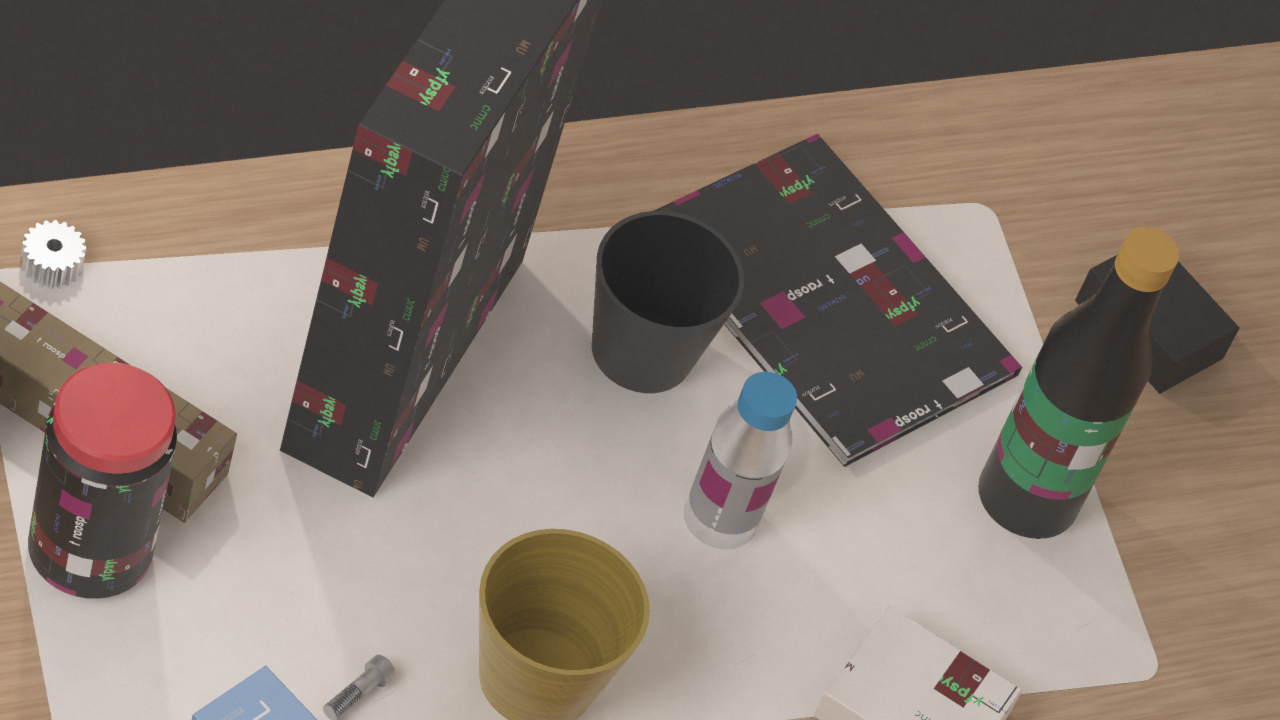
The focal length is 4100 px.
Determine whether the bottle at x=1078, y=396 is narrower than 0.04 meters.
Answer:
No.
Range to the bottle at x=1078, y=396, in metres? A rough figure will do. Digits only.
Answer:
2.2
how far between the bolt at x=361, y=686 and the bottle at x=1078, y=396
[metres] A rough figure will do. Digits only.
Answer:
0.4
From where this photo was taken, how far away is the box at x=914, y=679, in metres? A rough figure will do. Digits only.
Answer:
2.2
